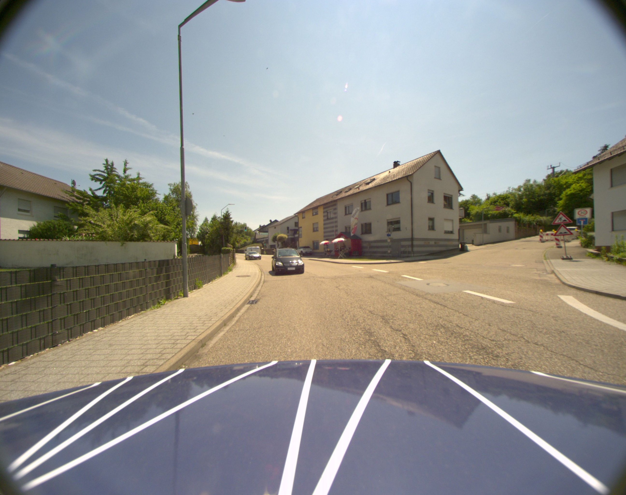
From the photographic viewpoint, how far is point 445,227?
23702 millimetres

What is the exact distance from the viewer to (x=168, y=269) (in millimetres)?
6395

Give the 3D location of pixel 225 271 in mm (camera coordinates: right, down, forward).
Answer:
(-5429, 1338, 13446)

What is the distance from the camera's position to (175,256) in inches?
574

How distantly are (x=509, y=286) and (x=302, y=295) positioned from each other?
7.37 metres

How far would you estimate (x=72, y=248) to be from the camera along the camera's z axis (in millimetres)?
13396

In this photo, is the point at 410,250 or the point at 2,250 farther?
the point at 410,250

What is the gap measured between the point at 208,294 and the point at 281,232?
50.9 metres

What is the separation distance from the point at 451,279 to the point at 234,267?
51.8 feet

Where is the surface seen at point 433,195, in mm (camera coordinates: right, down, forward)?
(12230, -5599, 22554)

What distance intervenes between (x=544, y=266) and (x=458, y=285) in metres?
8.84

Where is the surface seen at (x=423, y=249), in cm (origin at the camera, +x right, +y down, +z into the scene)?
(1070, -2, 2148)

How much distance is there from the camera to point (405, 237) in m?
21.5

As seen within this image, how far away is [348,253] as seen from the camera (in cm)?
2522

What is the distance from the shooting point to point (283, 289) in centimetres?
897

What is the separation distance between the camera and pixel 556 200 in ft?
162

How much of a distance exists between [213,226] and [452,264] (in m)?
23.1

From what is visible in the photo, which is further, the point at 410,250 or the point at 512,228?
the point at 512,228

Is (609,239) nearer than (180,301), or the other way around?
(180,301)

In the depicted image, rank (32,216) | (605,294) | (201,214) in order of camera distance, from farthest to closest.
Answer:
(201,214) → (32,216) → (605,294)

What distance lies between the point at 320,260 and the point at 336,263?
13.0 ft

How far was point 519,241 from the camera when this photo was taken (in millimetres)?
30779

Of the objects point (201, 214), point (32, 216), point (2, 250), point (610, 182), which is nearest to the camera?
point (2, 250)
